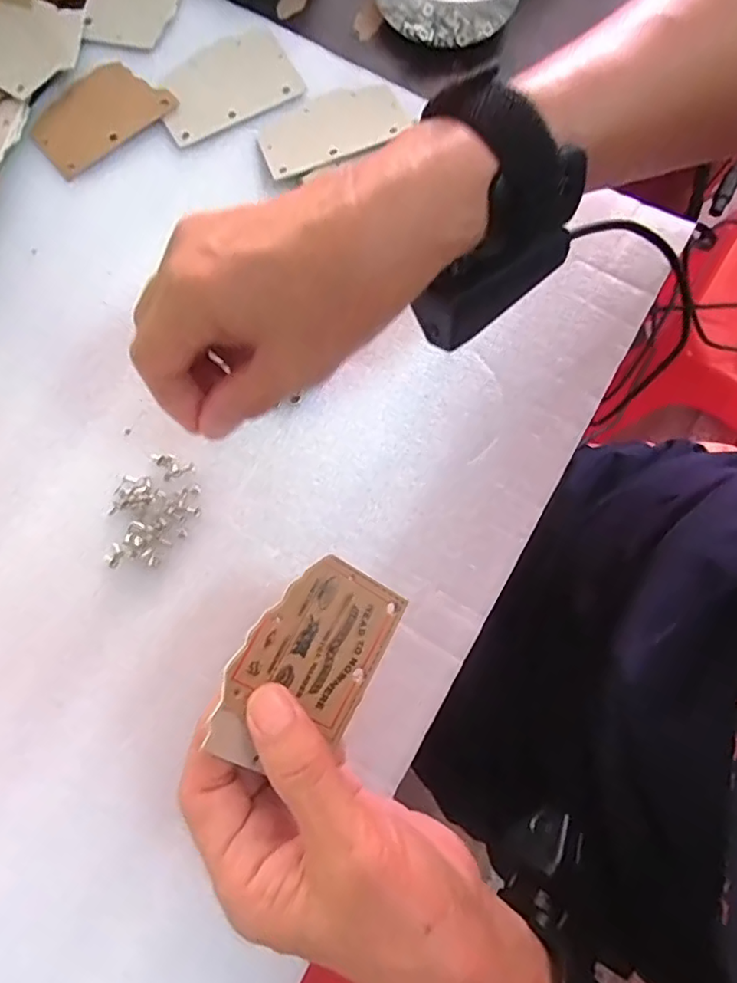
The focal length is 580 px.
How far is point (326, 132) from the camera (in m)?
0.332
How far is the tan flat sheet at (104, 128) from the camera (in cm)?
33.9
